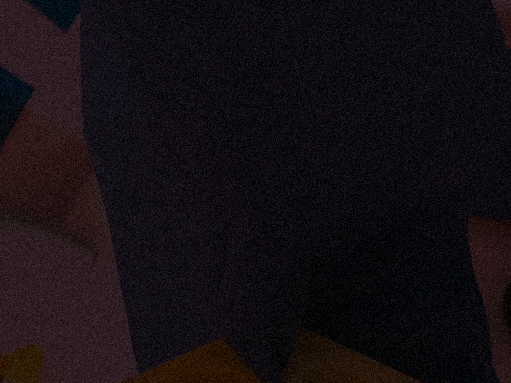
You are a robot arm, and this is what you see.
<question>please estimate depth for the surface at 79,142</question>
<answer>80.9 centimeters</answer>
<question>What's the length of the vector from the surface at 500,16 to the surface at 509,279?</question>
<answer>31.3 centimeters</answer>
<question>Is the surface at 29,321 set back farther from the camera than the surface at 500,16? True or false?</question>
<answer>True</answer>
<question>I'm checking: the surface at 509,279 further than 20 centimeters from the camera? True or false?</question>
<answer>True</answer>
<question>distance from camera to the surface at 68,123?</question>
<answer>78.2 centimeters</answer>
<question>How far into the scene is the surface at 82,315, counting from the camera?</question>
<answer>64.6 centimeters</answer>
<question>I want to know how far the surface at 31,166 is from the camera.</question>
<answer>74.1 centimeters</answer>
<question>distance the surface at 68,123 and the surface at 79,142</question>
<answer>4.3 centimeters</answer>
